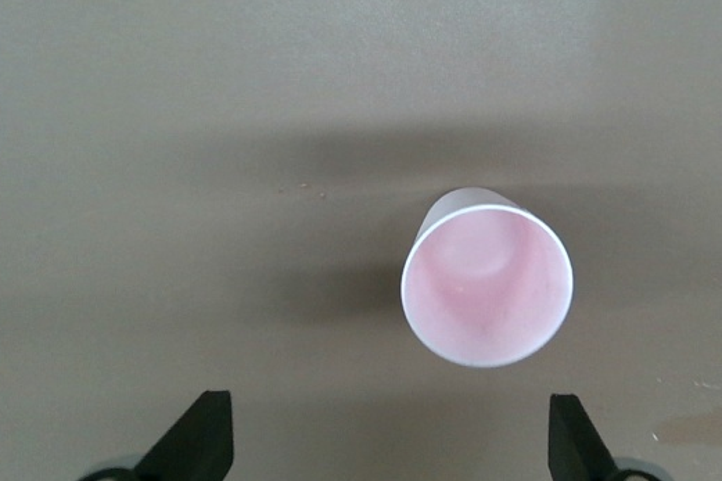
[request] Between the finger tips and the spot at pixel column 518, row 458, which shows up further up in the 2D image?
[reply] the finger tips
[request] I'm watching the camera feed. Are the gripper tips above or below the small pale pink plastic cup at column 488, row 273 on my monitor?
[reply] below
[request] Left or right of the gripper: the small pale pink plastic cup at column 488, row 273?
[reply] right
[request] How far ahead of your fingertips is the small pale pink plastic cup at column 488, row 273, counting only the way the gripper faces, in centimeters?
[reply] 15.4 centimeters
